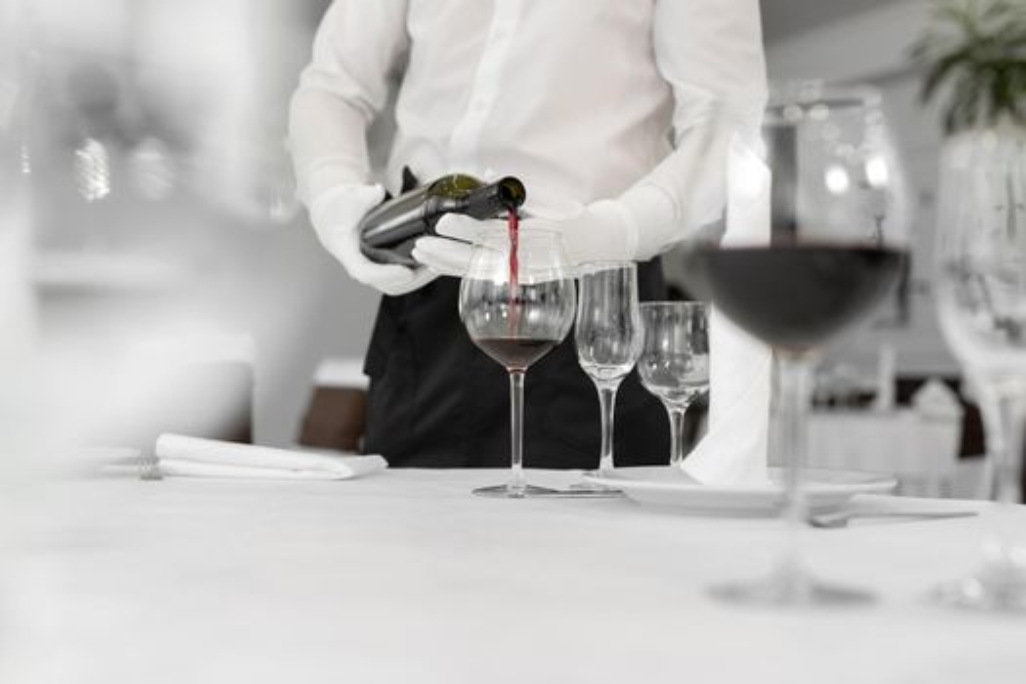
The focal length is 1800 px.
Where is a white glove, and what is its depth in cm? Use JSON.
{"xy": [575, 231], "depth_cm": 172.7}
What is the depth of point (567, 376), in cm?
180.7
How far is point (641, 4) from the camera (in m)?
1.929
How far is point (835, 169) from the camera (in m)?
0.905
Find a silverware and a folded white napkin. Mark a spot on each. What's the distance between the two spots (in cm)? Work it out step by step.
Silverware: pixel (851, 516), depth ≈ 114.4 cm
Folded white napkin: pixel (737, 348), depth ≈ 121.1 cm
Offset across the image ≈ 12.4 cm
Depth offset = 121.1 − 114.4 = 6.7 cm
Straight-line distance = √(offset across the image² + depth offset²) = √(12.4² + 6.7²) = 14.1 cm
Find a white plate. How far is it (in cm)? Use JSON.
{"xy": [739, 497], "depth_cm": 115.5}
